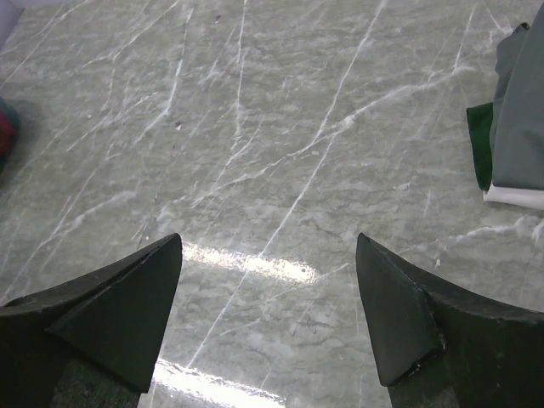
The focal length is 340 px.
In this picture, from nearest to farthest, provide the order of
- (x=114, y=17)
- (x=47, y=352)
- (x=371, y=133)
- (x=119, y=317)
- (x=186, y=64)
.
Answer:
1. (x=47, y=352)
2. (x=119, y=317)
3. (x=371, y=133)
4. (x=186, y=64)
5. (x=114, y=17)

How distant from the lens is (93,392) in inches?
3.23

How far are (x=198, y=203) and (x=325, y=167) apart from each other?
0.523ft

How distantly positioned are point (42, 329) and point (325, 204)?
12.47 inches

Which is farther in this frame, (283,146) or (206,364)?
(283,146)

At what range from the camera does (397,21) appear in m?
0.43

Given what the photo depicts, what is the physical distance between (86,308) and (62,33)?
0.76 m

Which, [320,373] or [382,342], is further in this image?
[320,373]

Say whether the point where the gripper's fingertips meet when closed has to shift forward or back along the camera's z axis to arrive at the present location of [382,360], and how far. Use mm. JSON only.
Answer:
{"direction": "back", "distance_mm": 40}

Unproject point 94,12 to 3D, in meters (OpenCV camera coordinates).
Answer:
(-0.352, -0.364, 0.633)

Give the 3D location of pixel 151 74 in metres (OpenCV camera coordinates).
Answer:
(-0.199, -0.201, 0.522)

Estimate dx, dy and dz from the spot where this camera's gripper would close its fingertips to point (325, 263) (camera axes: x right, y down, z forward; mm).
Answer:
(53, 44, 192)

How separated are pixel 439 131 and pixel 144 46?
0.48m

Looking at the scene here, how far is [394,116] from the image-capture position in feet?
1.25

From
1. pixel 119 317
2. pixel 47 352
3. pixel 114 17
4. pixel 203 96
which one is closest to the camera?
pixel 47 352

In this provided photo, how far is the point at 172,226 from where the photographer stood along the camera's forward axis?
0.41 m

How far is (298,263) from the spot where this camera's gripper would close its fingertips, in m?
0.21

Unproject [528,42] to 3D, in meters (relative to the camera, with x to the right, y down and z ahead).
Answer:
(0.214, -0.137, 0.284)

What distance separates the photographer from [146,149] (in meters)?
0.47

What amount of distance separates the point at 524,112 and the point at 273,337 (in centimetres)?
29.9

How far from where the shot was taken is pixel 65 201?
18.74 inches

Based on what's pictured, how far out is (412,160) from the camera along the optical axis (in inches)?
13.97

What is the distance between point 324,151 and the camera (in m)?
0.39

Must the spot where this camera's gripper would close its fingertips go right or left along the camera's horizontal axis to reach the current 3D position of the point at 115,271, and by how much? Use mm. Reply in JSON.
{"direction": "left", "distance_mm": 44}

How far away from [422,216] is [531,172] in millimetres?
97

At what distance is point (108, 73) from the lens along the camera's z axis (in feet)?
1.82

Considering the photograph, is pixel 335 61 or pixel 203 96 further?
pixel 203 96
